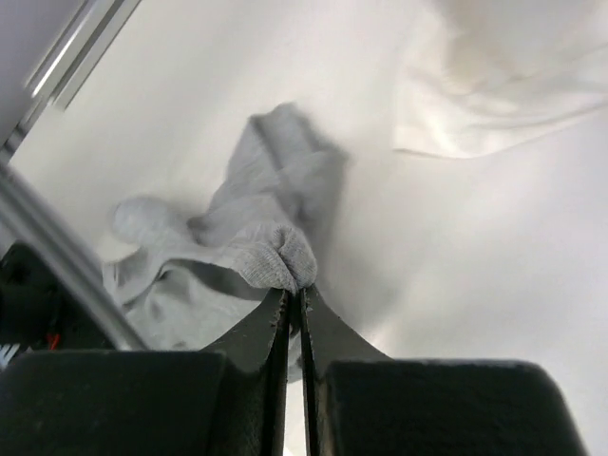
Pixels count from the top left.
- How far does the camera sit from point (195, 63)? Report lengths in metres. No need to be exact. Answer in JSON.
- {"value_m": 0.42}
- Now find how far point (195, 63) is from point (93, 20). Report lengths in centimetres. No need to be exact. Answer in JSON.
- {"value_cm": 15}
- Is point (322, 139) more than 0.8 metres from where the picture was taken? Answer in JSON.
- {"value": false}
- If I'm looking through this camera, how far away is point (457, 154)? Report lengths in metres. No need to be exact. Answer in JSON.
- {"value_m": 0.30}
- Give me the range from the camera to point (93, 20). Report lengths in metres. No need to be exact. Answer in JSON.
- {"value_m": 0.44}
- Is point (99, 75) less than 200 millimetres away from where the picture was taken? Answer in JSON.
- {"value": false}
